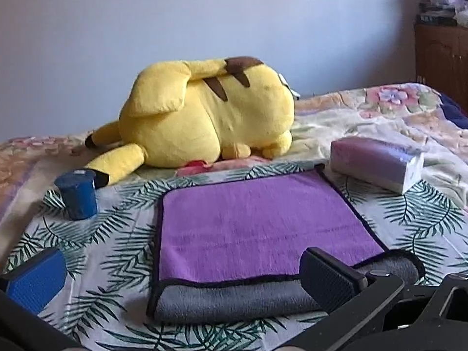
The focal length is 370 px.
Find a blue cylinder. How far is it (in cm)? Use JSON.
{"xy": [77, 186], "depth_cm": 56.0}
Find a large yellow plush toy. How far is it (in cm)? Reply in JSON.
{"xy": [207, 111], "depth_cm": 77.7}
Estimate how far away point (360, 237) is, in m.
0.437
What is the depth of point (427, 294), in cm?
8.2
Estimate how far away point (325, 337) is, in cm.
6.5
